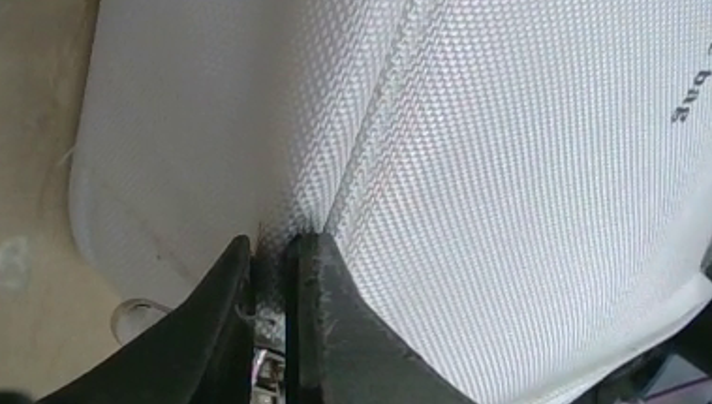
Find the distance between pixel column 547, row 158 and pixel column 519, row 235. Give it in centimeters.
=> about 2.1 cm
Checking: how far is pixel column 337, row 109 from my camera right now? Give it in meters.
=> about 0.137 m
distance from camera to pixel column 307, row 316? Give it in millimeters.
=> about 105 mm
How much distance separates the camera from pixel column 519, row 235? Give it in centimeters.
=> about 18.6 cm
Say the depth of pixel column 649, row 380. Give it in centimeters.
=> about 64.7 cm
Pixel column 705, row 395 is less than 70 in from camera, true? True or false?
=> true
